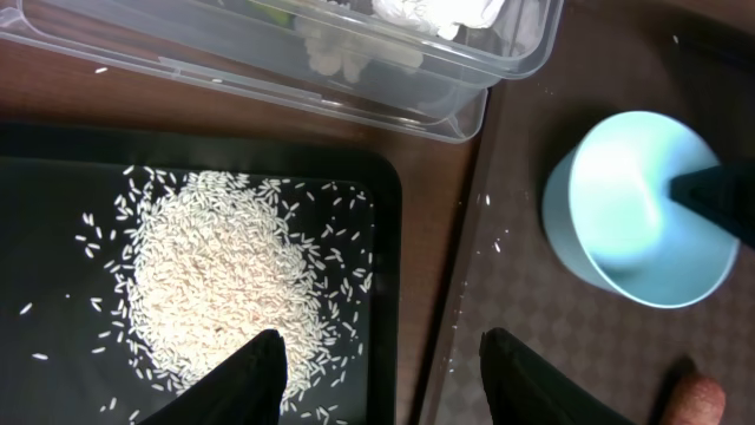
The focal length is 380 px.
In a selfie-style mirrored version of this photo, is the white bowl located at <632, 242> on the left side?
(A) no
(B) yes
B
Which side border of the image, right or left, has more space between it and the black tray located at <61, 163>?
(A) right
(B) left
A
